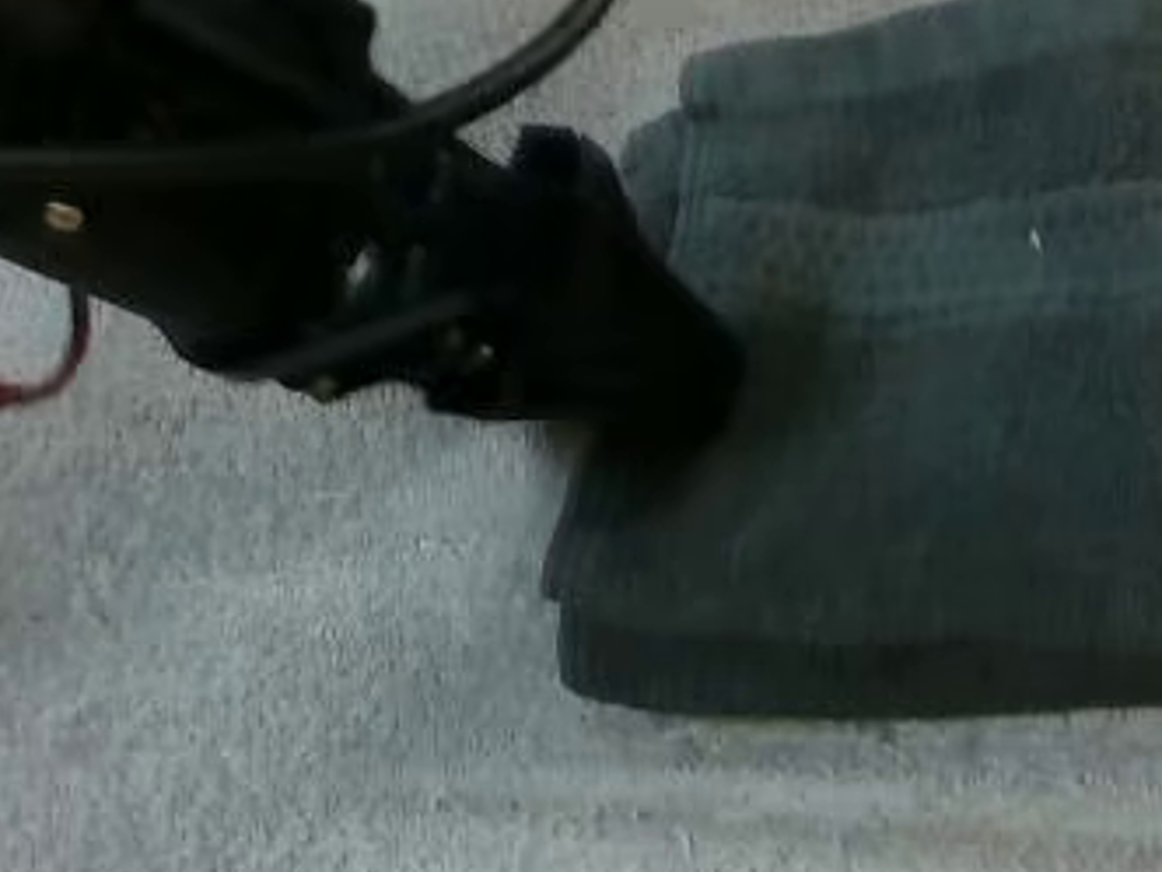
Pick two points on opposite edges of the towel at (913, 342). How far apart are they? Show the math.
Actual size ~ 15.9 cm
Edge pixels: (909, 717), (917, 13)
Size in pixels = sqrt((917 - 909)**2 + (717 - 13)**2) = 704 px
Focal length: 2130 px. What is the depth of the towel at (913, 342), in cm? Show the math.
Distance from the camera = focal length * actual size / size in pixels = 2130 * 15.9 / 704 = 48.1 cm
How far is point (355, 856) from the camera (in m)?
0.476
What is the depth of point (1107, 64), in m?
0.445
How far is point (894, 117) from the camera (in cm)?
47.2
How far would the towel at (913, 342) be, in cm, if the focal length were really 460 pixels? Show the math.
Distance from the camera = focal length * actual size / size in pixels = 460 * 15.9 / 704 = 10.4 cm
